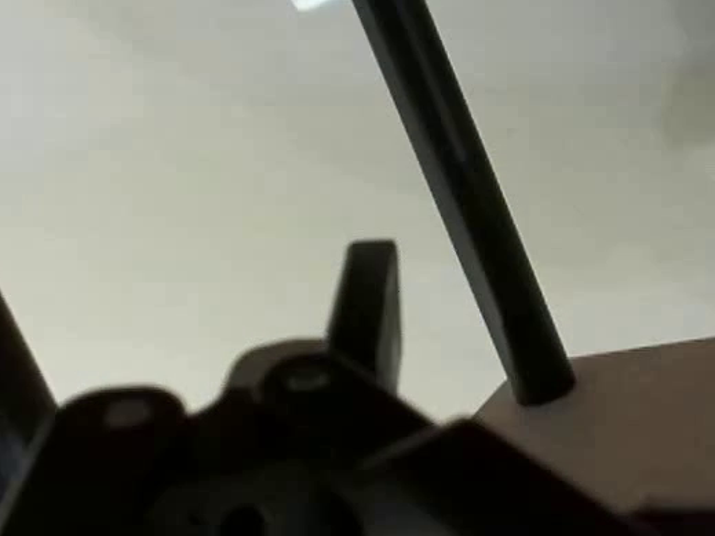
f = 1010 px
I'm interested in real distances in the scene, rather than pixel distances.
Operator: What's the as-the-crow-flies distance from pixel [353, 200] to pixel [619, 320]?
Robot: Best guess: 20.1 centimeters.
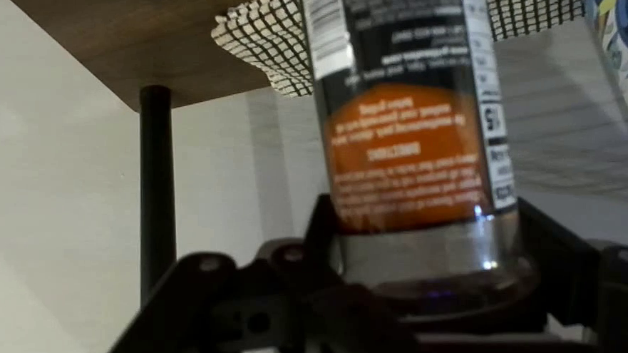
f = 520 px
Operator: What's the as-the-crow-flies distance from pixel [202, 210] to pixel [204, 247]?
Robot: Best guess: 4.1 centimeters.
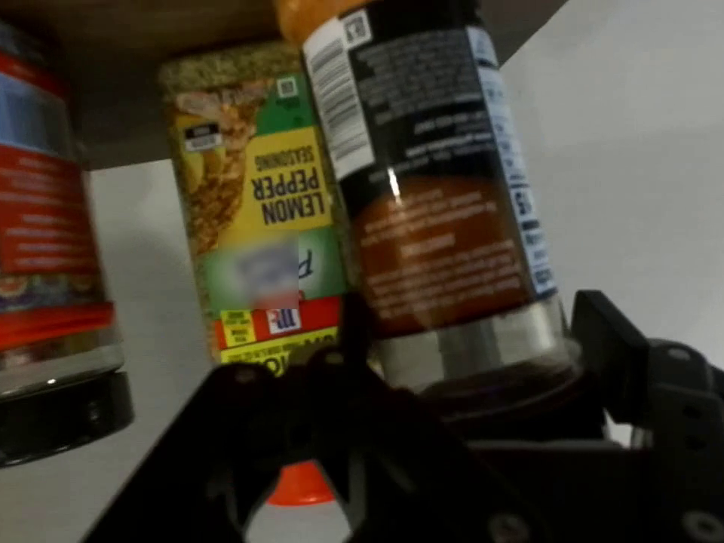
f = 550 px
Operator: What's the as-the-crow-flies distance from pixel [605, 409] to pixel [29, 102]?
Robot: Best guess: 16.7 centimeters.
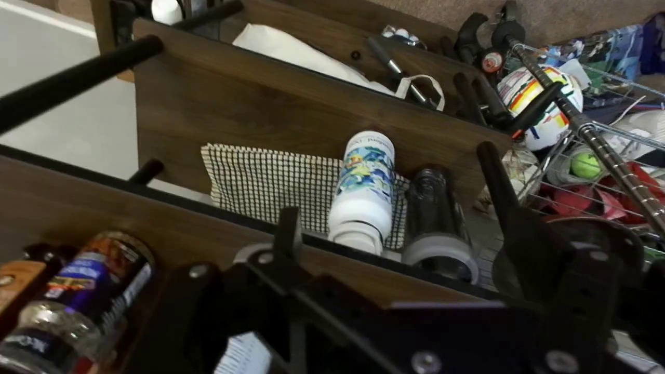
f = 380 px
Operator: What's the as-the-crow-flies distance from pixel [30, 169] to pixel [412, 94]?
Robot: Best guess: 70.6 centimeters.
